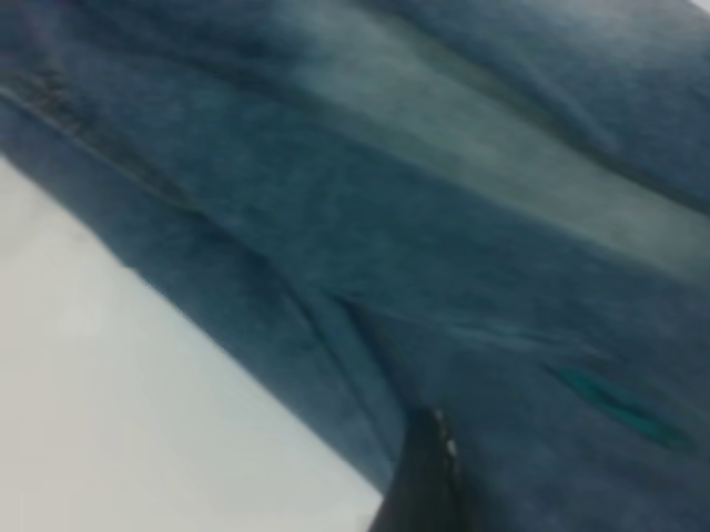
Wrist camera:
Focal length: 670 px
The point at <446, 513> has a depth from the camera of 89 mm.
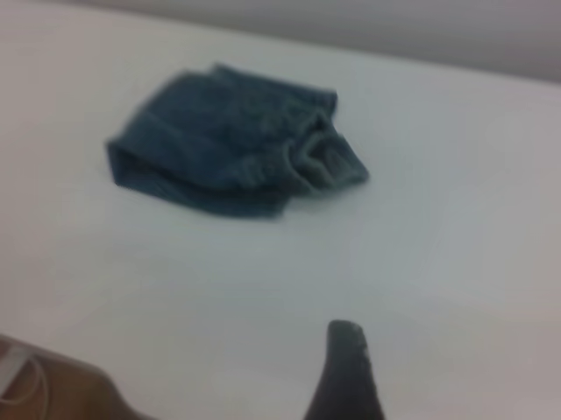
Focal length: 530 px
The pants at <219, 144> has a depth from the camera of 640 mm.
